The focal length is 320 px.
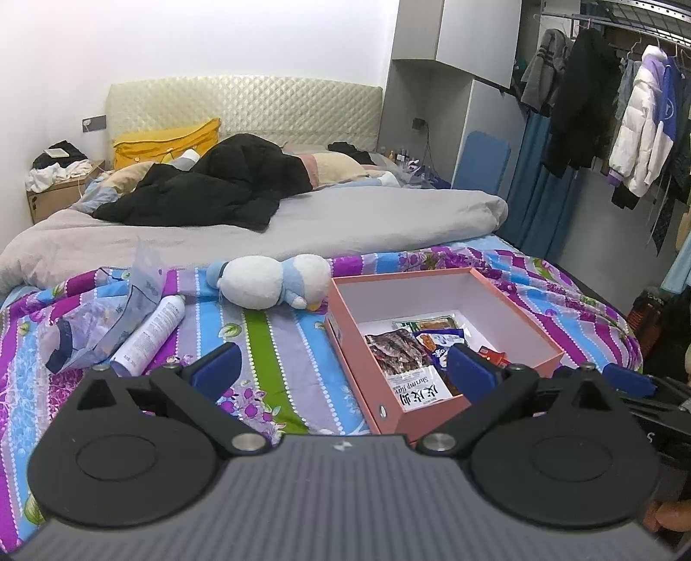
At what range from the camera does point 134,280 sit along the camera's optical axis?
46.8 cm

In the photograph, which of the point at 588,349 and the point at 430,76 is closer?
the point at 588,349

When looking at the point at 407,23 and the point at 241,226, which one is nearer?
the point at 241,226

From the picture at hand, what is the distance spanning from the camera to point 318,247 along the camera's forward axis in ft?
2.704

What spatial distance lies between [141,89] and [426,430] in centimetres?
210.0

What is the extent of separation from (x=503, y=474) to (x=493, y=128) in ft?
8.302

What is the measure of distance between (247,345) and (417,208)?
0.807 meters

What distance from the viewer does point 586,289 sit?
2.070 meters

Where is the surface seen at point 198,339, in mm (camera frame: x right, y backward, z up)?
(-279, -563, -129)

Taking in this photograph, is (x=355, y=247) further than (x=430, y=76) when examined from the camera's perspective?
No

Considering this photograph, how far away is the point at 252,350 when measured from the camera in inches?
22.35

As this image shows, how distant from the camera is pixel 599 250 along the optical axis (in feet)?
6.459

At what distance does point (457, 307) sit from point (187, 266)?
64.4cm

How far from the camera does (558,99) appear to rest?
1.206 metres

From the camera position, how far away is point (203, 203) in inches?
32.82

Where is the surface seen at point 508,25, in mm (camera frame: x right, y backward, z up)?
(1171, -1588, 1768)

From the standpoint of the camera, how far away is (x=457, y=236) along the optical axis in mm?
1099

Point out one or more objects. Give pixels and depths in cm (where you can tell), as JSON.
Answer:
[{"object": "white shrimp-flavour packet", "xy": [416, 390], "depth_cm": 46.6}, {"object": "grey duvet", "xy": [302, 228], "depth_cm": 90.9}, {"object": "crumpled clear bag", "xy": [101, 322]}, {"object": "brownish packet", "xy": [395, 347], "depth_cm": 52.5}, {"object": "white spray can", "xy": [149, 334], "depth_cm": 49.1}, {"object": "open pink box", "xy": [438, 308], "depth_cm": 73.4}]
